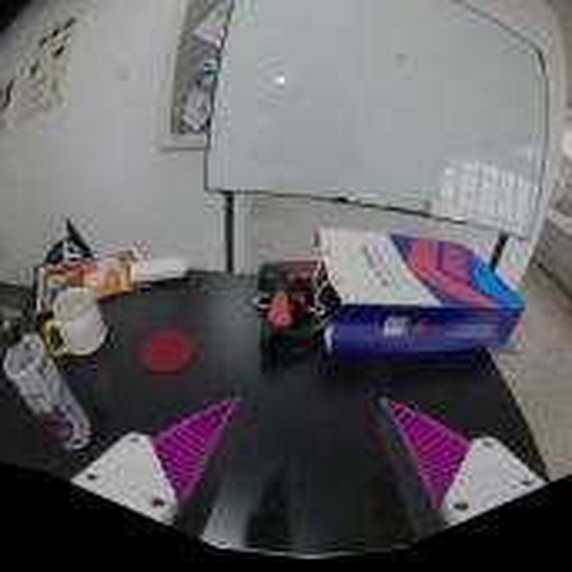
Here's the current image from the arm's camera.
**Tell me the distance from the viewpoint to the dark table at (272, 423). Reply in plain English.**
The dark table at (272, 423) sits 34.9 cm from the camera.

**Distance between the dark table at (272, 423) and the blue box at (426, 289) please
Reply in plain English.**
The blue box at (426, 289) lies at a distance from the dark table at (272, 423) of about 34.2 cm.

**Camera-to-white cup at (78, 329) range? Reply in plain English.**
As far as I can tell, the white cup at (78, 329) is 36.6 cm from the camera.

**Any idea how far the white cup at (78, 329) is from pixel (245, 376)? Reply in plain English.**
Measured point to point, the white cup at (78, 329) and pixel (245, 376) are 27.9 cm apart.

**Tell me whether pixel (279, 483) is closer to the camera than pixel (322, 199).**
Yes.

